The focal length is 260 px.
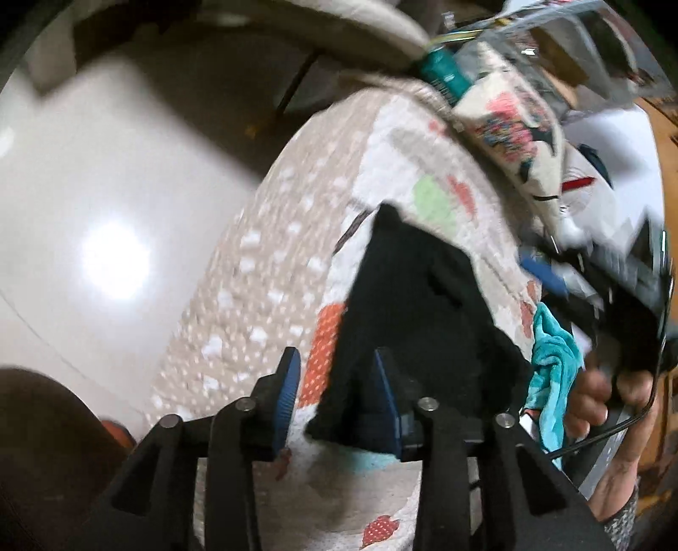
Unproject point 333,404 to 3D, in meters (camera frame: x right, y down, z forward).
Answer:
(-0.003, 0.082, 0.168)

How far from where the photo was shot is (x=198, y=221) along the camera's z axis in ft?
1.52

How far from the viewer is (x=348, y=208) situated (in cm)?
24.0

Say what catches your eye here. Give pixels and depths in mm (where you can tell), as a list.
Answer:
- pale floor (85,191)
- quilt (271,297): 193 mm
- turquoise cloth (551,365): 410 mm

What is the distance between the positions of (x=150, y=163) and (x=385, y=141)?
480mm

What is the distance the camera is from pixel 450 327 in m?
0.25

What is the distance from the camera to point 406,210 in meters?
0.27

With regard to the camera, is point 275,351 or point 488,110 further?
point 488,110

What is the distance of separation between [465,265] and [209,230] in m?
0.46

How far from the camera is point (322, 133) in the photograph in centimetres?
31.5

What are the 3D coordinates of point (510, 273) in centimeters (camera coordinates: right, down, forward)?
(36.3, -2.7, 46.2)

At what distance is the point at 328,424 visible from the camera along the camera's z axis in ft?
0.53

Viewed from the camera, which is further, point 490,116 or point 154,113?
point 154,113

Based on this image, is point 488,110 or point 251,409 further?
point 488,110

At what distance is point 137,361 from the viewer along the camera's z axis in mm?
354

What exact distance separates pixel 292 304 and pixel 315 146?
0.716 feet

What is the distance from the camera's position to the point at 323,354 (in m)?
0.19

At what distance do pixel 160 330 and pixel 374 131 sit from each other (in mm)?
480
